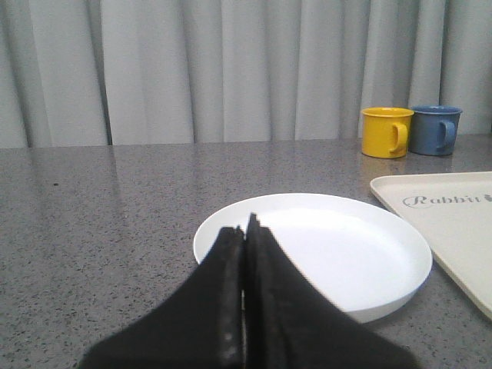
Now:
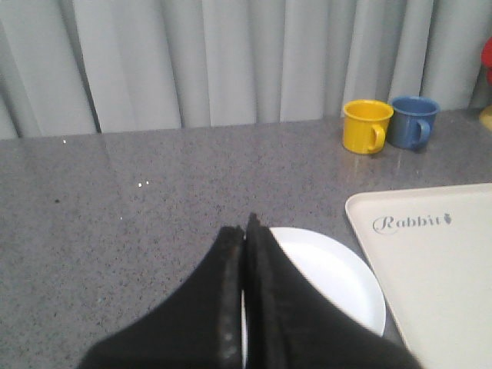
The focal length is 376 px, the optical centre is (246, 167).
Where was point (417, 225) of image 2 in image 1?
[454, 202]
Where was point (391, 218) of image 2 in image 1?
[424, 197]
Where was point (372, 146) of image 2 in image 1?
[394, 147]
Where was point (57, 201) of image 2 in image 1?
[55, 185]
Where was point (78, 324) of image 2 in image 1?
[55, 271]
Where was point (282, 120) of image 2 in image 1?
[297, 139]
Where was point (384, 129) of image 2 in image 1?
[406, 128]
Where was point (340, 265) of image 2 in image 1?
[370, 226]
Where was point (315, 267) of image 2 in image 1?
[339, 231]
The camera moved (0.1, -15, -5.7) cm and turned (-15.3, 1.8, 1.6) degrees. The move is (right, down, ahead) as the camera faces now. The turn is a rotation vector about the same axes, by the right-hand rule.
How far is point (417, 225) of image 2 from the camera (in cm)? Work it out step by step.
Match in image 1: (454, 202)
Lens distortion: small
Corrected for the turn = (454, 202) rotated by (15.3, -1.8, -1.6) degrees = (441, 95)
Disparity in y = 95 - 225 = -130 px
Pixels from centre = 95 - 167 = -72 px
Depth = (focal length * move down - pixels from centre * move ahead) / disparity = (376 * (-15) - (-72) * (-5.7)) / (-130) = (-5640 - 410.4) / (-130) = -6050.4 / (-130) = 46.5 cm
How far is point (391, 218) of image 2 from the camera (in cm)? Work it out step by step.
Match in image 1: (424, 197)
Lens distortion: small
Corrected for the turn = (424, 197) rotated by (15.3, -1.8, -1.6) degrees = (412, 91)
Disparity in y = 91 - 218 = -127 px
Pixels from centre = 91 - 167 = -76 px
Depth = (focal length * move down - pixels from centre * move ahead) / disparity = (376 * (-15) - (-76) * (-5.7)) / (-127) = (-5640 - 433.2) / (-127) = -6073.2 / (-127) = 47.8 cm
